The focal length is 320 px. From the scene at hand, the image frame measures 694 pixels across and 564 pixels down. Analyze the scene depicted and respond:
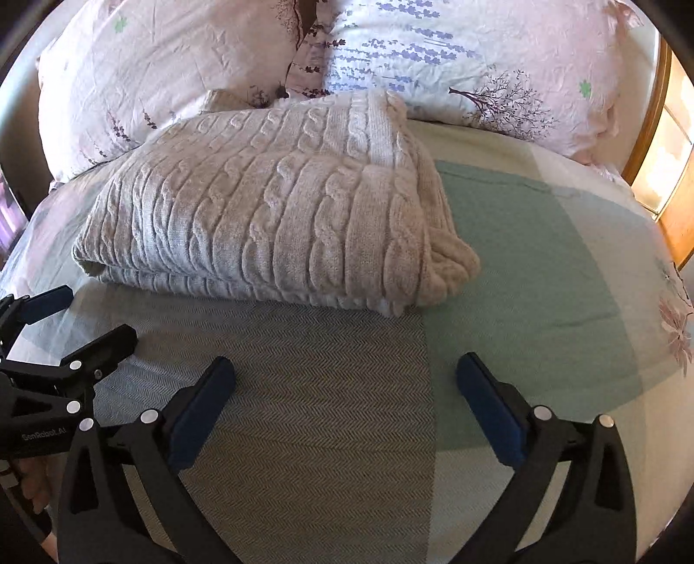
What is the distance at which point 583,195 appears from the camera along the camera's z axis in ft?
0.72

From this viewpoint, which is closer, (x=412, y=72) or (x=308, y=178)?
(x=308, y=178)

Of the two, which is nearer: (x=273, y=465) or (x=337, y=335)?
(x=273, y=465)

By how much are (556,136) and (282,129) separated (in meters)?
0.35

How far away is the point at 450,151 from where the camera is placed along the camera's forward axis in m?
0.25

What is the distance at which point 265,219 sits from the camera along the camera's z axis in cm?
11.4

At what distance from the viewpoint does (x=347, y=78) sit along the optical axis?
264mm

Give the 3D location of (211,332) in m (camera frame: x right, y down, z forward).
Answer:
(-0.068, 0.022, 0.137)

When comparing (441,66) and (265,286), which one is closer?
(265,286)

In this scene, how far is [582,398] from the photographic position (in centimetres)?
11.1

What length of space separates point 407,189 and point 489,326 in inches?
3.20

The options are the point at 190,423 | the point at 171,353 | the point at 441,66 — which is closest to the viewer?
the point at 190,423

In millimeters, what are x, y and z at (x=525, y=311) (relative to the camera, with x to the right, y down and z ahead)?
(102, 12, 144)

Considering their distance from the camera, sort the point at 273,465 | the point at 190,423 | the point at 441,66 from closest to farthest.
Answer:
the point at 190,423 < the point at 273,465 < the point at 441,66

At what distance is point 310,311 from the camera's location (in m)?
0.14

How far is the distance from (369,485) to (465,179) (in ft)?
0.74

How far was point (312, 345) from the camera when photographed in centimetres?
13.5

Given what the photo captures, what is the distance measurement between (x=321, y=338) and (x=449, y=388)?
64 mm

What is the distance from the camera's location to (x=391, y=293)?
116 mm

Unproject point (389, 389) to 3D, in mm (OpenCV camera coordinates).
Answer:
(19, 44, 123)

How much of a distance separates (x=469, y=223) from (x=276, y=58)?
0.26 m

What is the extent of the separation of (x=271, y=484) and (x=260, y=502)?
0.034 ft

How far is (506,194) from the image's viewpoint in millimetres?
208
